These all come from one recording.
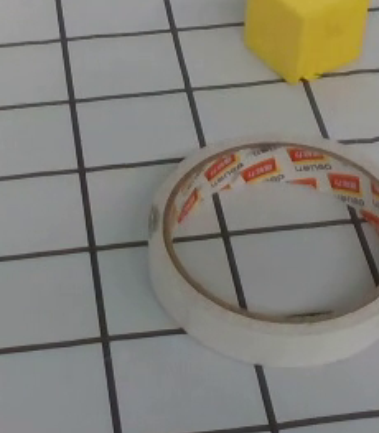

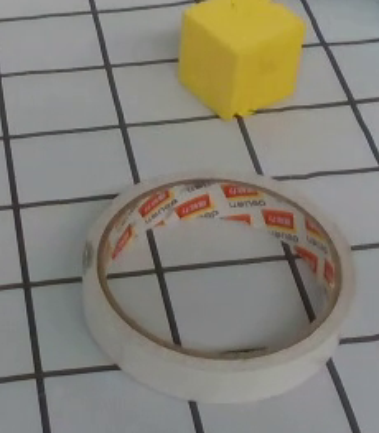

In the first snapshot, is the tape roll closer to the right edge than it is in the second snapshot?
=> yes
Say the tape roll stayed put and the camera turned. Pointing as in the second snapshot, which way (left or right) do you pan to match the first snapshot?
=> left
